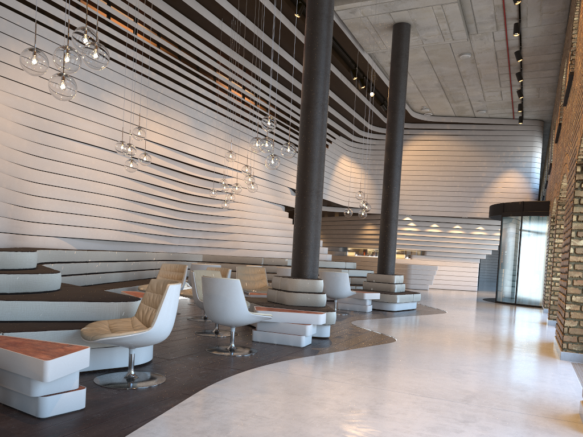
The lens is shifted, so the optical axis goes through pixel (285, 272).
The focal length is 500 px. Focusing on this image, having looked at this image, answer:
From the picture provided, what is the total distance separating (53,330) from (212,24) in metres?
8.06

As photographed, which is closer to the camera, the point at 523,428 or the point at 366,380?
the point at 523,428

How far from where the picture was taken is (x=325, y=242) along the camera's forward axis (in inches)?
859

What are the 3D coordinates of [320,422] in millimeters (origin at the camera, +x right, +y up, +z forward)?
(212, -920, 3082)

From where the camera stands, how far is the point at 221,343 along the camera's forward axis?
5.52 m

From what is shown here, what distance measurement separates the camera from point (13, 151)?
6.36 meters

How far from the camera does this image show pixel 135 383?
3679 millimetres

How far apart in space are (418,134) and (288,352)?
14.8 meters

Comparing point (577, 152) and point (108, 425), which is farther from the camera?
point (577, 152)

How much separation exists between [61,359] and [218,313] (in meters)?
2.13

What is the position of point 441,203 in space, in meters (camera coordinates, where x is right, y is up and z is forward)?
(5.60, 2.47, 18.04)

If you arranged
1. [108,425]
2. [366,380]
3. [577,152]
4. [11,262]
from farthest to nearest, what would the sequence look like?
[577,152] > [11,262] > [366,380] > [108,425]

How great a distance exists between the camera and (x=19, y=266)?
181 inches

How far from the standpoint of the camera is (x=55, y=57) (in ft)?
10.3

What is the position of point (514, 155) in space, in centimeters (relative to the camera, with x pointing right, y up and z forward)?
(798, 408, 1746)

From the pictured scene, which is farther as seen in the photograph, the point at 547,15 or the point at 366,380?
the point at 547,15

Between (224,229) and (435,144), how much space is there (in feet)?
32.8

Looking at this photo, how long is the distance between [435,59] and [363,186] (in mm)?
6350

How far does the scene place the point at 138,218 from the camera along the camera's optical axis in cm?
906

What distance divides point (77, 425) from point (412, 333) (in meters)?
5.19

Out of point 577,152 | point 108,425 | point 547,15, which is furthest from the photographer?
point 547,15

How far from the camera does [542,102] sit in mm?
15459

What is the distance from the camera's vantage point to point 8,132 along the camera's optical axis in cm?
636
